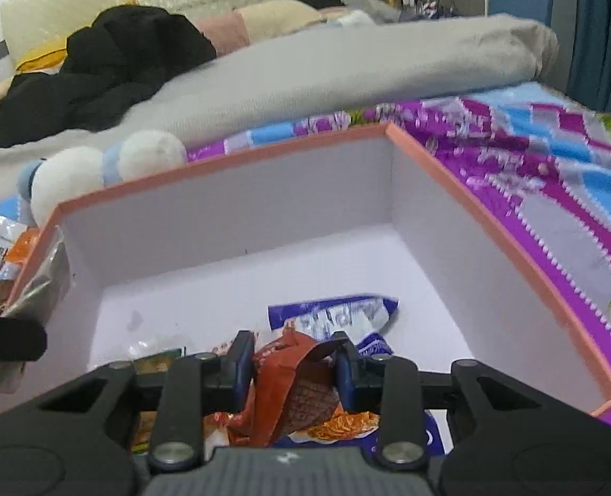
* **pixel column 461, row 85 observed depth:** 67.1 cm
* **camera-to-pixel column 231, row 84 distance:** 67.2 cm
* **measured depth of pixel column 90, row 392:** 7.6 cm
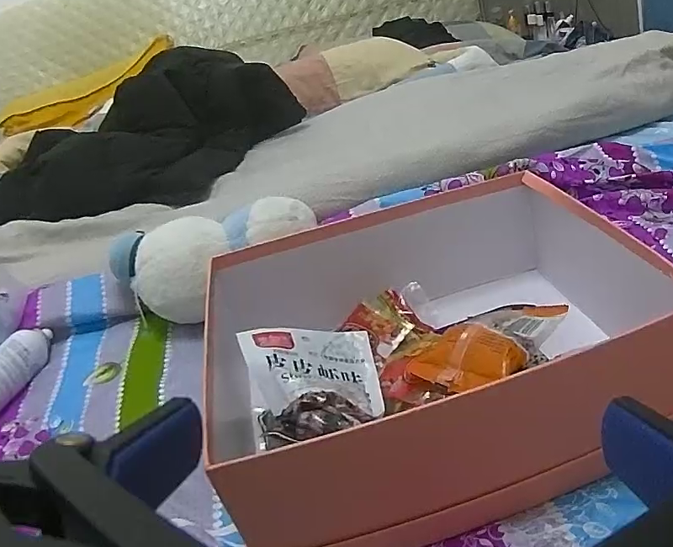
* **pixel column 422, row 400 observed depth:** 47.0 cm
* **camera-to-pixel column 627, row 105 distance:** 97.5 cm
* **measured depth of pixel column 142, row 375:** 66.7 cm
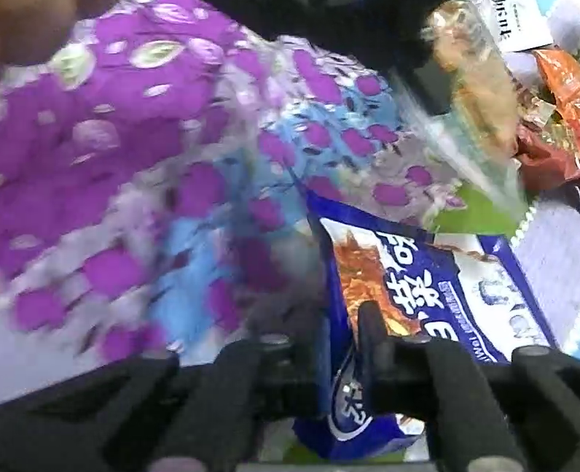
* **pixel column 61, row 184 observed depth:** 21.0 cm
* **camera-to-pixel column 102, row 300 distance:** 19.1 cm
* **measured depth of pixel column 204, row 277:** 20.7 cm
